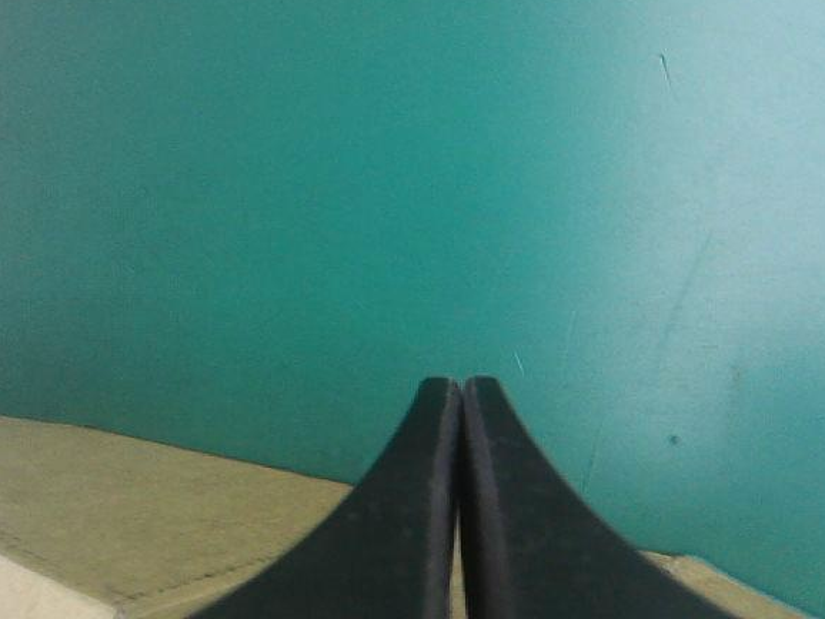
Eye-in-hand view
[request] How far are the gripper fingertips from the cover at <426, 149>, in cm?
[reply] The fingertips are 26.9 cm from the cover at <426, 149>.
